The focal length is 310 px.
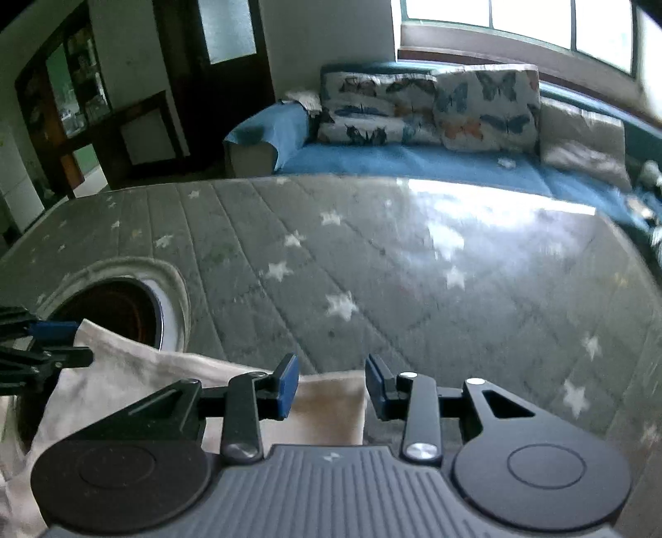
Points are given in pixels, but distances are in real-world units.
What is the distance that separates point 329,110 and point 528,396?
156.0 centimetres

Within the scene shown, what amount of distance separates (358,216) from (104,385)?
29.7cm

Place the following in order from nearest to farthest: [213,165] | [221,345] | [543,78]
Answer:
1. [221,345]
2. [543,78]
3. [213,165]

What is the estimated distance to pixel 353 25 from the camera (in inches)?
49.27

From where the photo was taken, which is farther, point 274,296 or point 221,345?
point 274,296

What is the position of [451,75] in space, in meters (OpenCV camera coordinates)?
(0.581, -1.041, 1.156)

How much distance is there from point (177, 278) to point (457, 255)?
0.884 ft

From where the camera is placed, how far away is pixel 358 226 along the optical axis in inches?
12.08

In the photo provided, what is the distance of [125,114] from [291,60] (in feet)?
4.168

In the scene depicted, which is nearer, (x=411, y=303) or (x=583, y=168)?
(x=411, y=303)

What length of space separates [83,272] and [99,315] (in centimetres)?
11.5

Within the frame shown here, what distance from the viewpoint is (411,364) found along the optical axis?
194 mm

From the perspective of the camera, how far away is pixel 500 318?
0.689 ft

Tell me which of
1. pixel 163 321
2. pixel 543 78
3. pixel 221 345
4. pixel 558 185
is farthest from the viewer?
pixel 543 78

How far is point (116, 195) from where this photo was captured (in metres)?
0.491

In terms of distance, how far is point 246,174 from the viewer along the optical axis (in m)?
1.165

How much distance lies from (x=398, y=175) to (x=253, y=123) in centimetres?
63.6

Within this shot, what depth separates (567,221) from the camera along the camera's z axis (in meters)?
0.288

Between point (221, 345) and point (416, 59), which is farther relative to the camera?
point (416, 59)

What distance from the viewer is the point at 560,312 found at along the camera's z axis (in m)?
0.204

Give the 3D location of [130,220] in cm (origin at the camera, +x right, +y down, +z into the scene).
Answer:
(-31.2, -10.4, 39.4)

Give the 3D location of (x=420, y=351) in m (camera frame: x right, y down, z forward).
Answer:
(0.060, 0.043, 0.201)

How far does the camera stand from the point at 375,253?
10.79 inches
